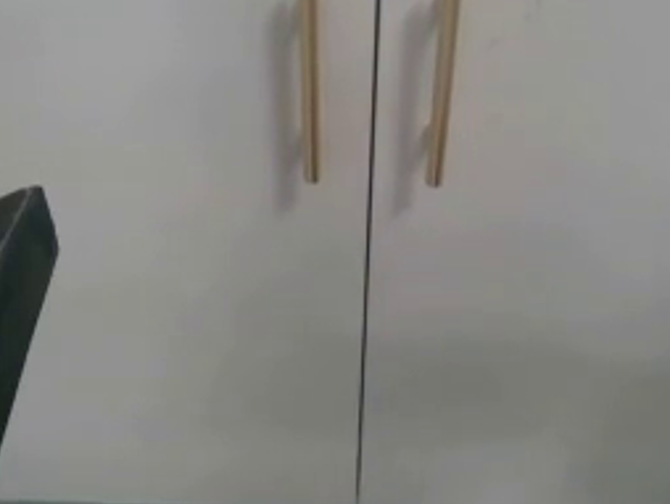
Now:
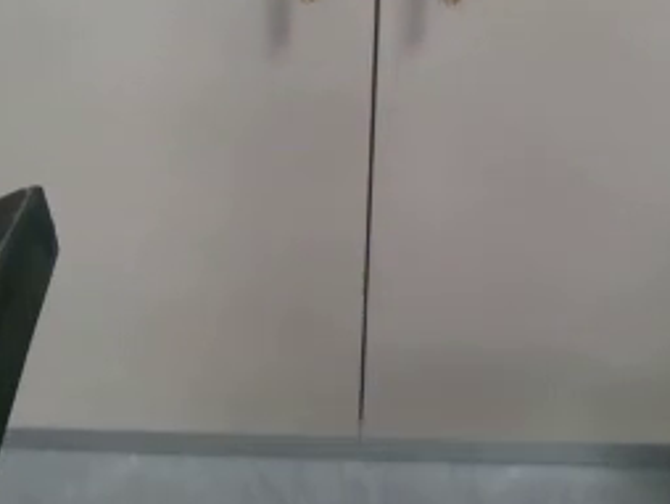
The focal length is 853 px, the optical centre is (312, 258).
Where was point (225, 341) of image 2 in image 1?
[235, 433]
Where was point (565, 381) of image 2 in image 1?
[540, 466]
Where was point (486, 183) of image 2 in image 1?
[466, 312]
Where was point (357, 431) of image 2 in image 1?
out of view
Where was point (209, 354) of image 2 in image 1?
[221, 444]
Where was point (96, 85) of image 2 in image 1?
[124, 235]
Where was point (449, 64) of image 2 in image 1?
[433, 222]
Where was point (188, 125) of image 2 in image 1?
[205, 266]
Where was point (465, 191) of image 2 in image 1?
[448, 318]
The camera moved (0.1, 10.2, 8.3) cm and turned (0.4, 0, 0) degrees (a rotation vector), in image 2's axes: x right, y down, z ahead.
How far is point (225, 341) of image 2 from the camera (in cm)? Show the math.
In image 1: (235, 433)
Lens distortion: small
With the camera's turn undone = (235, 433) rotated by (-0.4, 0, 0) degrees = (235, 439)
Disparity in y = 439 - 341 = 98 px
Pixels from centre = 439 - 258 = 181 px
Depth = (focal length * move down - pixels from centre * move ahead) / disparity = (853 * 10.2 - 181 * 8.3) / 98 = (8700.6 - 1502.3) / 98 = 7198.3 / 98 = 73.5 cm
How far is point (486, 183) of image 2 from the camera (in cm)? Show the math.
In image 1: (466, 312)
Lens distortion: small
With the camera's turn undone = (466, 312) rotated by (-0.4, 0, 0) degrees = (466, 318)
Disparity in y = 318 - 183 = 135 px
Pixels from centre = 318 - 258 = 60 px
Depth = (focal length * move down - pixels from centre * move ahead) / disparity = (853 * 10.2 - 60 * 8.3) / 135 = (8700.6 - 498) / 135 = 8202.6 / 135 = 60.8 cm
